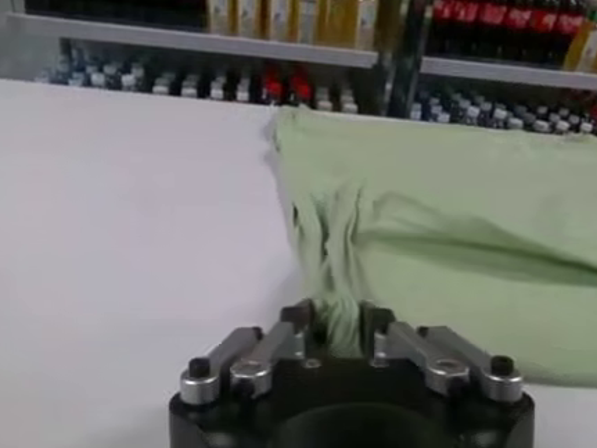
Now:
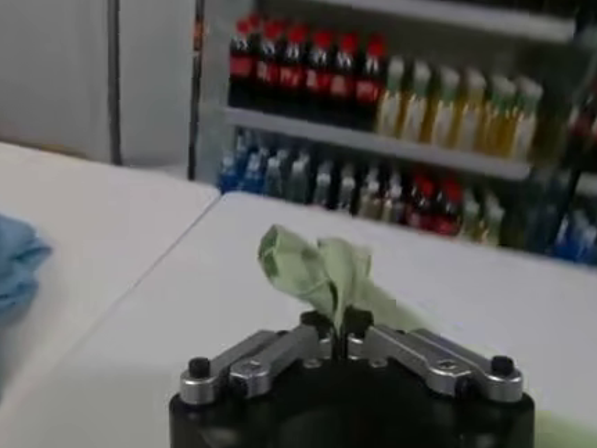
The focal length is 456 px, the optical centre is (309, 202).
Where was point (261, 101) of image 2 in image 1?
[64, 2]
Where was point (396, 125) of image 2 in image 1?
[230, 18]
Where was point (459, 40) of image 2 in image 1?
out of view
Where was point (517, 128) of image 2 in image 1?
[359, 10]
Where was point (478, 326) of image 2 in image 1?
[220, 179]
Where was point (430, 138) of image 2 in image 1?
[268, 30]
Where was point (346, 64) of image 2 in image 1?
out of view
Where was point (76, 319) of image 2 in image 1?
out of view
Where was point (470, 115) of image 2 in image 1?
out of view
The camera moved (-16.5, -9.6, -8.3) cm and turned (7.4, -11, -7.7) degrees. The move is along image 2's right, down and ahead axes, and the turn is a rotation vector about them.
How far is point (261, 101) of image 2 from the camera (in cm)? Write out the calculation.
Match in image 1: (64, 2)
Lens distortion: small
With the camera's turn undone = (64, 2) rotated by (-7.4, 11, 7.7) degrees = (197, 59)
Parallax in x = 197 - 261 = -64 px
Pixels from centre = 197 - 309 = -112 px
Depth = (focal length * move right - pixels from centre * move ahead) / parallax = (456 * (-16.5) - (-112) * (-8.3)) / (-64) = (-7524 - 929.6) / (-64) = -8453.6 / (-64) = 132.1 cm
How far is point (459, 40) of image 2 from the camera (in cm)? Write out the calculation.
Match in image 1: out of view, so can't triangulate
Estimated depth ≈ 144.0 cm
